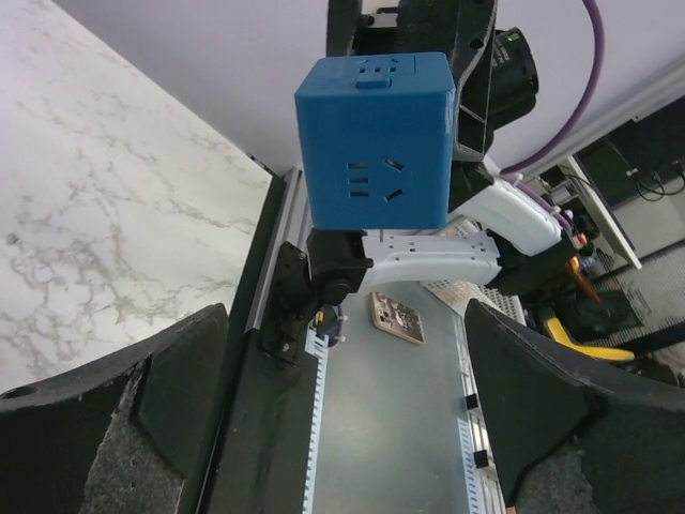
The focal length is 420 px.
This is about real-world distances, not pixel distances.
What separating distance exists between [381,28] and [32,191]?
1.242ft

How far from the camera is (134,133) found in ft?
1.823

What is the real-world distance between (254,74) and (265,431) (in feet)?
1.804

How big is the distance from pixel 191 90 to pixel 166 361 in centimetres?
70.5

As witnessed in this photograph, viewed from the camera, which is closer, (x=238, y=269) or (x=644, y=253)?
(x=238, y=269)

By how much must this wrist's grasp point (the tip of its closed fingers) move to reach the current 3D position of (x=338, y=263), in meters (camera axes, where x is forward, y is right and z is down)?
(0.359, -0.010, -0.012)

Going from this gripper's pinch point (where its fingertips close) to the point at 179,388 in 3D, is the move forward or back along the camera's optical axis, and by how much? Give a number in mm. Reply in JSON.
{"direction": "back", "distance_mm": 42}

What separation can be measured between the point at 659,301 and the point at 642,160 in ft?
12.593

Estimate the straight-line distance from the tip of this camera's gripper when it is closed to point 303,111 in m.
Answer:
0.074

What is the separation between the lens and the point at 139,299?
17.59 inches

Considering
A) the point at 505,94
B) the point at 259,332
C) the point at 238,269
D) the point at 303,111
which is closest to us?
the point at 303,111

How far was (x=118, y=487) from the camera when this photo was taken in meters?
0.080

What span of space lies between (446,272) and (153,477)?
0.501m

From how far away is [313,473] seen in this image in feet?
1.631

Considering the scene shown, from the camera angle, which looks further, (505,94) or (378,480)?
(378,480)

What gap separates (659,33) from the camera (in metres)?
0.627

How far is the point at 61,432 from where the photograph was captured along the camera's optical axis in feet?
0.210

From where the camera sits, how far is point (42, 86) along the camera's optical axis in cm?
48.5

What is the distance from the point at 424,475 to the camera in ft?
2.115

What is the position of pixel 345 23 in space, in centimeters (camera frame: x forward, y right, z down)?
(25.9, -0.2, -14.6)

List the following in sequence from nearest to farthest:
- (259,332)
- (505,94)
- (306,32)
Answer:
1. (505,94)
2. (259,332)
3. (306,32)

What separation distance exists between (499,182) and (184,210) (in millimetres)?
394

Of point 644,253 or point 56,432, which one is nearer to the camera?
point 56,432

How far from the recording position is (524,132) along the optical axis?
0.750 metres

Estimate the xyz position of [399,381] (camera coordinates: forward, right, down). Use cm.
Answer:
(71.8, 8.7, 21.1)

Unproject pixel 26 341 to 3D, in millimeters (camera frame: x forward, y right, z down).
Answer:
(353, -274, 70)

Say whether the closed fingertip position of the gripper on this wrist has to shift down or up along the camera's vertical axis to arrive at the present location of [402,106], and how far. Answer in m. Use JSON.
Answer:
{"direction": "up", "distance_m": 0.072}
